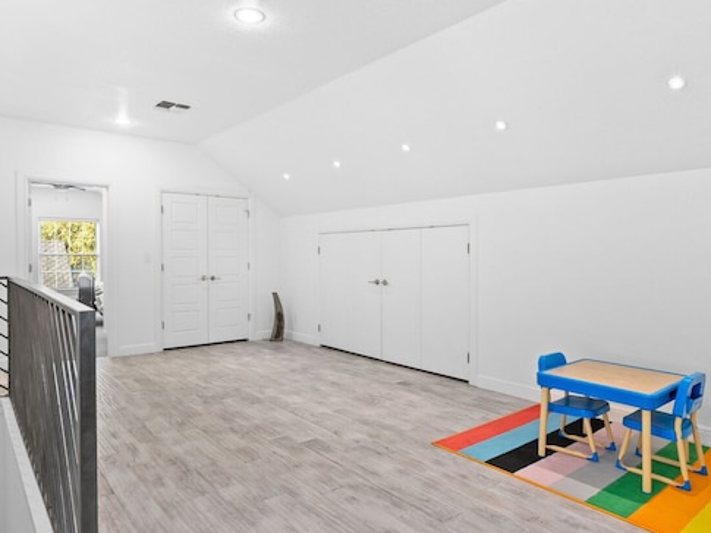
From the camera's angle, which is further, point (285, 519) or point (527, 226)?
point (527, 226)

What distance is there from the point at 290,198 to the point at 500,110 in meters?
3.71

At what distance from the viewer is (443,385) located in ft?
16.2

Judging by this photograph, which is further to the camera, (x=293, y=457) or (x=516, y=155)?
(x=516, y=155)

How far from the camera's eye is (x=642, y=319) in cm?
378

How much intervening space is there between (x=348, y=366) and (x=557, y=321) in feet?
8.03

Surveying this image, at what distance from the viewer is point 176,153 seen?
21.4 feet

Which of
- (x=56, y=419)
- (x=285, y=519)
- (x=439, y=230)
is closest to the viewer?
(x=56, y=419)

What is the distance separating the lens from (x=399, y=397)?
14.9 ft

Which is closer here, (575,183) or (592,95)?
(592,95)

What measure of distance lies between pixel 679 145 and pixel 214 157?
5402mm

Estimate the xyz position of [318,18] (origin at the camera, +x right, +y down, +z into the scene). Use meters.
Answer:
(-0.24, -1.58, 3.13)

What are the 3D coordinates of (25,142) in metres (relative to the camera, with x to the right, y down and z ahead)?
(-3.65, -1.37, 5.38)

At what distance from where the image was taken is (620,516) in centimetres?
252

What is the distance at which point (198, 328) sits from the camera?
22.3 feet

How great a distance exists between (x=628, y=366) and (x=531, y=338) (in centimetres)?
97

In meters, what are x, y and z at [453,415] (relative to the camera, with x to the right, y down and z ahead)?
(0.79, 1.20, 4.04)

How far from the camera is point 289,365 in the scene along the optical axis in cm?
580

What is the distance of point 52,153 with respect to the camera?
5547 millimetres

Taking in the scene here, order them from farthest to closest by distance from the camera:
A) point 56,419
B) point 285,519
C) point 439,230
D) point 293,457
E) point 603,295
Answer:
point 439,230
point 603,295
point 293,457
point 285,519
point 56,419

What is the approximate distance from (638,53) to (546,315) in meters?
2.21

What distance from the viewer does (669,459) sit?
3192 mm

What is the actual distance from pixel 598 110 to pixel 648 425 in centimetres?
203
